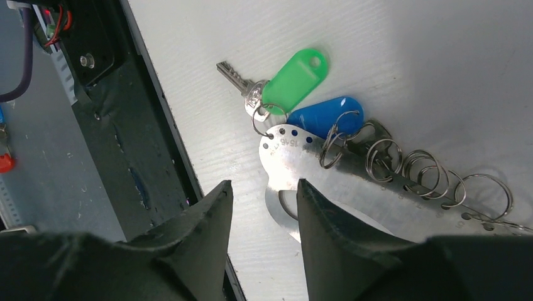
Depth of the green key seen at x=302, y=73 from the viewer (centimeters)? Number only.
15.9
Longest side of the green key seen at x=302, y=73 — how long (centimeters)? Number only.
4.2
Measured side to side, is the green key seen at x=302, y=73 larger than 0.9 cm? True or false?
True.
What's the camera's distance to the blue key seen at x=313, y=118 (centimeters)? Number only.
16.5
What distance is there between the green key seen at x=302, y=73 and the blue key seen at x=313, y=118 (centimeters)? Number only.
2.8
